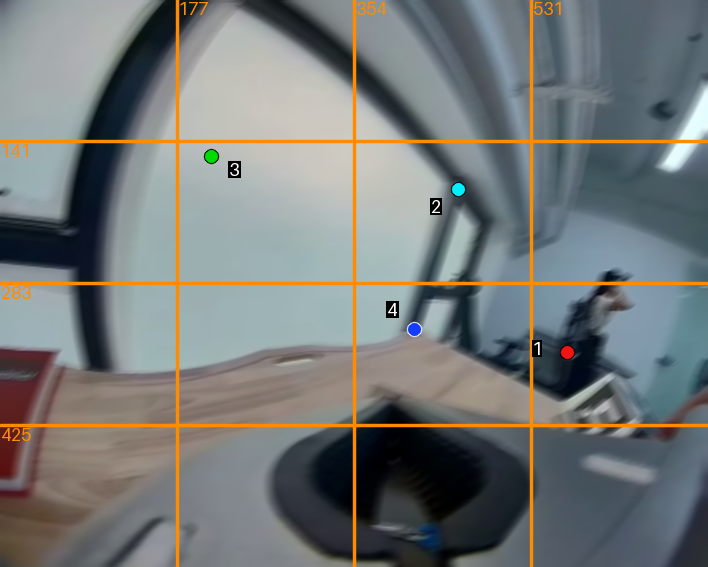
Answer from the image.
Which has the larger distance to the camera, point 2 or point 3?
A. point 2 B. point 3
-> A.
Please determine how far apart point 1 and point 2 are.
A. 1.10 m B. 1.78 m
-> B.
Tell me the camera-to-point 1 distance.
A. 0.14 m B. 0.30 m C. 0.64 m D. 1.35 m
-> D.
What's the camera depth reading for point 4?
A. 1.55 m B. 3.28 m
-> A.
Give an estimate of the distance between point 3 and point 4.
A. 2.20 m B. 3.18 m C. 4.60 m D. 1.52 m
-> D.
